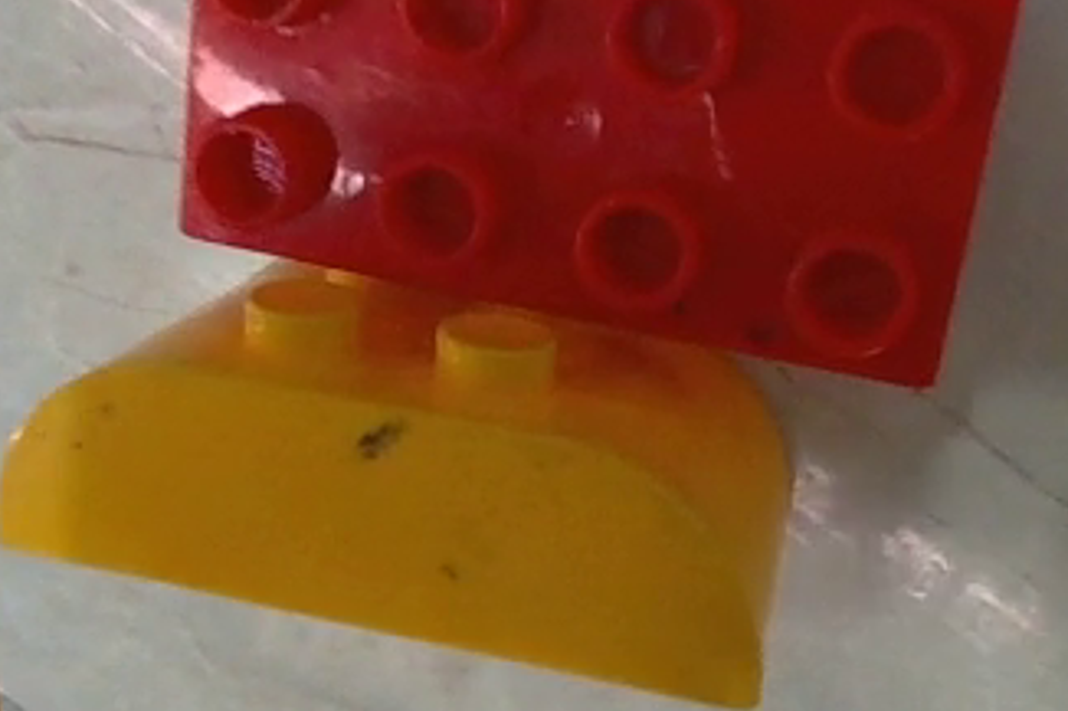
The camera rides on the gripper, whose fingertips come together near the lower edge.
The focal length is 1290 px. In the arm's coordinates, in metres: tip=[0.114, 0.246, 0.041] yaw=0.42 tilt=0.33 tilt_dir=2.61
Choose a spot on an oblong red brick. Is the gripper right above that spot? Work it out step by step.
Oblong red brick: at (601, 158)
Where the gripper would land: (616, 691)
Offset right in the image ≈ -0.003 m
Offset up in the image ≈ 0.037 m
Image right, in the arm's axes = (cos(yaw), sin(yaw)) = (cos(0.42), sin(0.42)) = (0.913, 0.408)
Image up, in the arm's axes = (-sin(yaw), cos(yaw)) = (-0.408, 0.913)
Move = offset right * image right + offset up * image up = -0.003 * (0.913, 0.408) + 0.037 * (-0.408, 0.913) = (-0.018, 0.033) m
New position = tip + move = (0.114, 0.246) + (-0.018, 0.033) = (0.096, 0.279) m
Distance to move = sqrt((-0.018)^2 + 0.033^2) = 0.038 m
Lined up (within 0.02 m)? 0.038 >= 0.02, so no
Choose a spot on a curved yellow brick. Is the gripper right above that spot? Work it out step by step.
Curved yellow brick: at (411, 496)
Where the gripper would land: (616, 691)
Offset right in the image ≈ -0.016 m
Offset up in the image ≈ 0.014 m
Image right, in the arm's axes = (cos(yaw), sin(yaw)) = (cos(0.42), sin(0.42)) = (0.913, 0.408)
Image up, in the arm's axes = (-sin(yaw), cos(yaw)) = (-0.408, 0.913)
Move = offset right * image right + offset up * image up = -0.016 * (0.913, 0.408) + 0.014 * (-0.408, 0.913) = (-0.020, 0.006) m
New position = tip + move = (0.114, 0.246) + (-0.020, 0.006) = (0.094, 0.252) m
Distance to move = sqrt((-0.020)^2 + 0.006^2) = 0.021 m
Lined up (within 0.02 m)? 0.021 >= 0.02, so no
